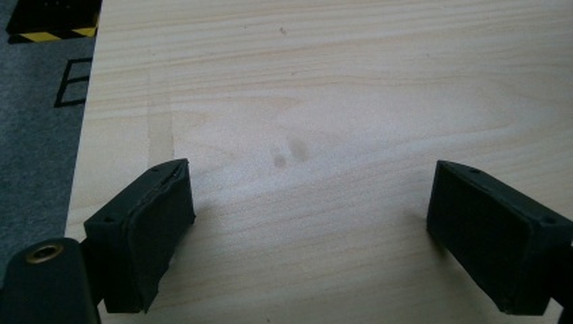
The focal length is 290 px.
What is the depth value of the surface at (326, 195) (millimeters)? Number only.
105

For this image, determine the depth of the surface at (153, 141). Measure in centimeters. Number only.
11.3

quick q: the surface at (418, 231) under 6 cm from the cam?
no

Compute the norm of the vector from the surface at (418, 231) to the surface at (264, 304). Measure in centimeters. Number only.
5.6

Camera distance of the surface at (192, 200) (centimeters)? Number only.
10.0

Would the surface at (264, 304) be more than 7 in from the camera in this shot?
no

